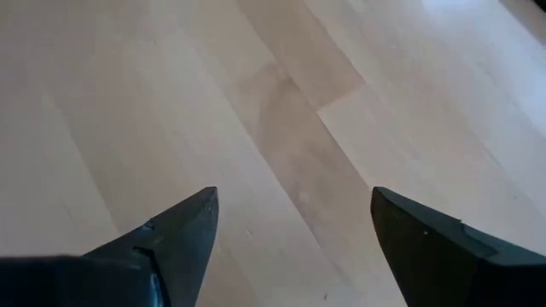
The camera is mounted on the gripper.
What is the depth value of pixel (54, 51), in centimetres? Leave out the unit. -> 18.1
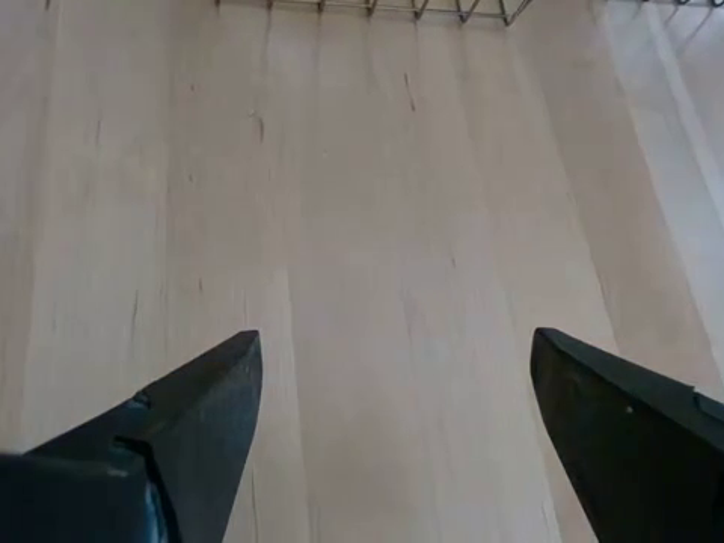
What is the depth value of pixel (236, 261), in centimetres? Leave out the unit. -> 19.0
